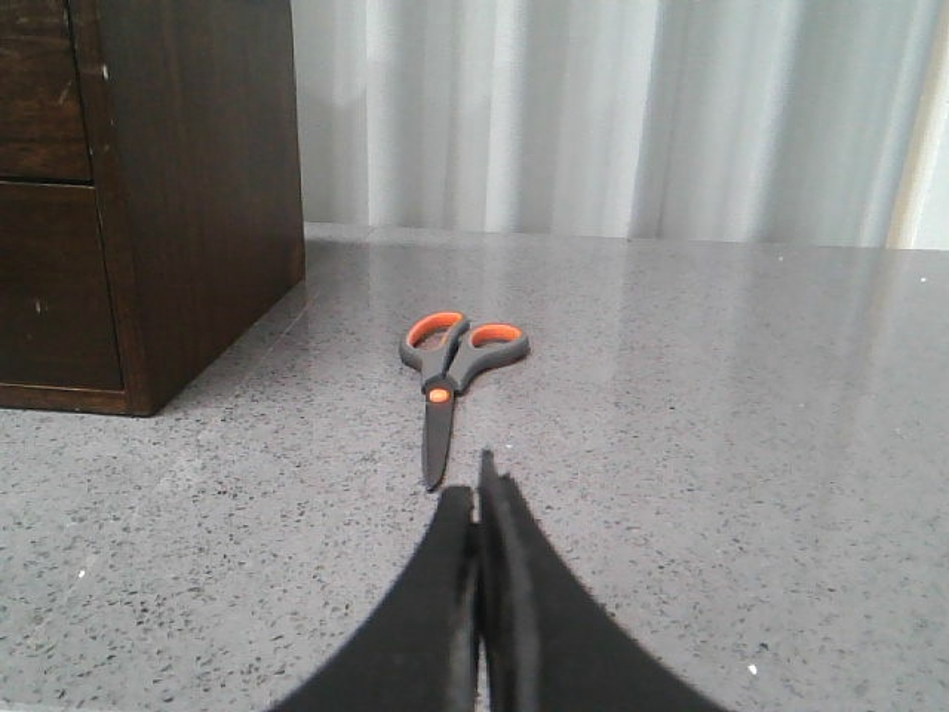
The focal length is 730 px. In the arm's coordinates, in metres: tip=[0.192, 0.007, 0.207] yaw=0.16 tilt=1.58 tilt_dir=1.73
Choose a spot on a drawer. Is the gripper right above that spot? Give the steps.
Drawer: pixel (57, 333)
Where the gripper would land: below the image
Error right in the image ≈ -0.199 m
Error up in the image ≈ 0.225 m
Image right, in the arm's axes = (cos(yaw), sin(yaw)) = (cos(0.16), sin(0.16)) = (0.987, 0.159)
Image up, in the arm's axes = (-sin(yaw), cos(yaw)) = (-0.159, 0.987)
Move = error right * image right + error up * image up = -0.199 * (0.987, 0.159) + 0.225 * (-0.159, 0.987) = (-0.232, 0.190) m
Target = tip + move = (0.192, 0.007) + (-0.232, 0.190) = (-0.040, 0.197) m
Length of the move = sqrt((-0.232)^2 + 0.190^2) = 0.300 m
Lined up (within 0.02 m)? 0.300 >= 0.02, so no
